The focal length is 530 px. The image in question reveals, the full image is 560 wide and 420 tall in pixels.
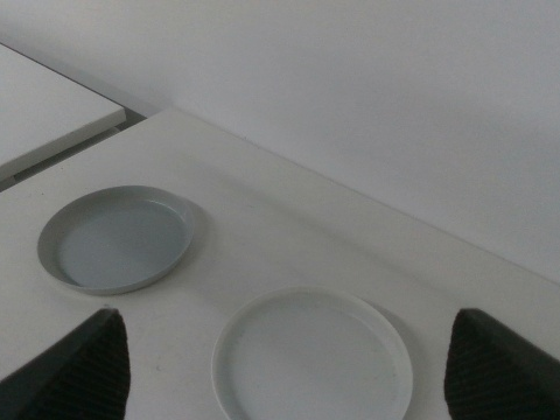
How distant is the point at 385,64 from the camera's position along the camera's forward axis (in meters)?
0.602

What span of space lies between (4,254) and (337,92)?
45.5 cm

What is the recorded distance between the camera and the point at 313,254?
63.7cm

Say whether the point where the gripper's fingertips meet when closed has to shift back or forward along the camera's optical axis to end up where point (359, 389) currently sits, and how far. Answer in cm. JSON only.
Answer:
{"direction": "forward", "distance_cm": 38.6}

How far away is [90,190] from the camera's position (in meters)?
0.722

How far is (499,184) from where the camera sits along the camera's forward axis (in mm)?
589

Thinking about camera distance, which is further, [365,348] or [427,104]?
[427,104]

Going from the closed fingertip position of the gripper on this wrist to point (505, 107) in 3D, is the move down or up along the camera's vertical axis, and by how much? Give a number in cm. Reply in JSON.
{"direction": "up", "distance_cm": 13.4}

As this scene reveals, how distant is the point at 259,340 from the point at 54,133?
511mm

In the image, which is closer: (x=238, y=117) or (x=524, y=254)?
(x=524, y=254)

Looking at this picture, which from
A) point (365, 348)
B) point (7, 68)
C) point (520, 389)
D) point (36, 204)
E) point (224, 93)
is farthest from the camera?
point (7, 68)

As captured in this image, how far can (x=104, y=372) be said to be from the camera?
10.1 centimetres

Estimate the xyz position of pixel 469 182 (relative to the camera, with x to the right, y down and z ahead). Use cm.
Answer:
(21.6, -3.1, 61.2)

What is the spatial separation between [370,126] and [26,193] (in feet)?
1.548

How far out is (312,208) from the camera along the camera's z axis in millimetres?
702

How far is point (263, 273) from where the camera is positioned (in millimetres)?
612

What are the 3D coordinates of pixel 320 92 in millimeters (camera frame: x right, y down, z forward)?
(52, -151, 684)

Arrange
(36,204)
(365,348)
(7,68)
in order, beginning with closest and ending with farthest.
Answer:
(365,348) → (36,204) → (7,68)

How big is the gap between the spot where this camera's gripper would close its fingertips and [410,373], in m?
0.425

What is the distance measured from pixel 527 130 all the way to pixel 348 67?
0.213m

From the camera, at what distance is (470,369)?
0.108 metres

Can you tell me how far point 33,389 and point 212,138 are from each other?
0.760 m

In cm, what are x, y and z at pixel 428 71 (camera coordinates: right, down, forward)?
(15.8, -14.8, 57.2)

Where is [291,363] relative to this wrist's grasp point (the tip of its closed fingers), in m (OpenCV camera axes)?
(0.009, 0.120, 0.405)

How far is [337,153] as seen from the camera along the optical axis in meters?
0.720

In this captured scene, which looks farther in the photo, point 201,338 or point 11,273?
point 11,273

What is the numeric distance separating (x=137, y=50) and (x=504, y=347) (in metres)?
0.903
